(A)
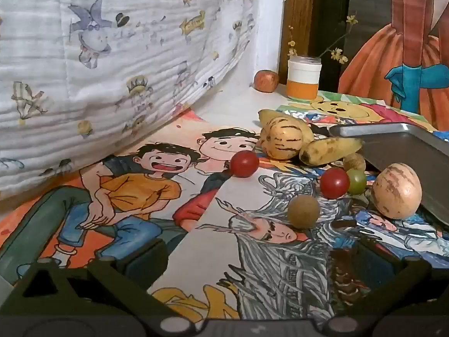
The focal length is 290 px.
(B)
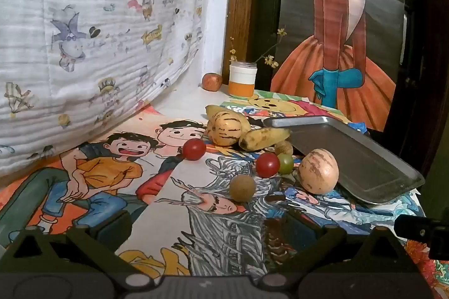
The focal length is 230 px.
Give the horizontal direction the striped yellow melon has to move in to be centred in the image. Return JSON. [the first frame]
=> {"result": "left"}
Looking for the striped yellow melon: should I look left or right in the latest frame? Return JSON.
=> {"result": "right"}
